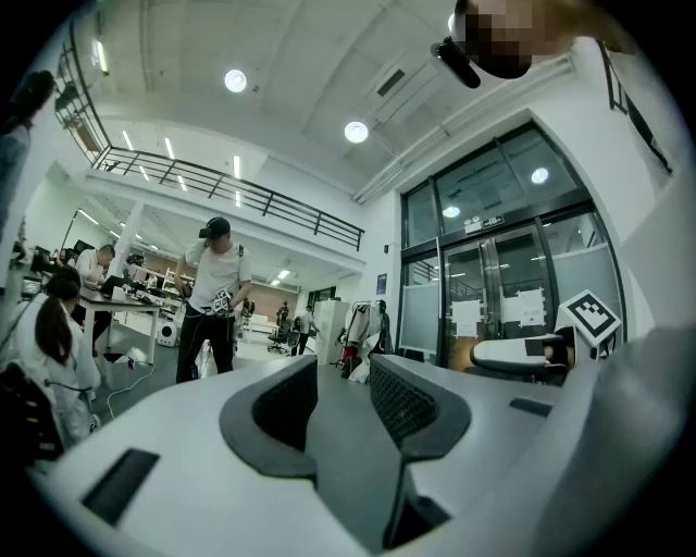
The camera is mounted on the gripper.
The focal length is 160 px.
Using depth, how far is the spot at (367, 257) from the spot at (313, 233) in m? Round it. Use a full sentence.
Measured point to point, the spot at (367, 257) and the spot at (313, 233) are 1.6 metres apart.
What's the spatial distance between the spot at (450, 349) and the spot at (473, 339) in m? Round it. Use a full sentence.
Measured in 3D, the distance from the spot at (450, 349) to the spot at (473, 339) is 0.4 metres.
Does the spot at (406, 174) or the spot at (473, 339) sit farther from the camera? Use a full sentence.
From the camera's viewpoint, the farther of the spot at (406, 174) and the spot at (473, 339) is the spot at (406, 174).
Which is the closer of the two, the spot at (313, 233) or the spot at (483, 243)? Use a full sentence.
Between the spot at (313, 233) and the spot at (483, 243), the one closer to the camera is the spot at (483, 243).
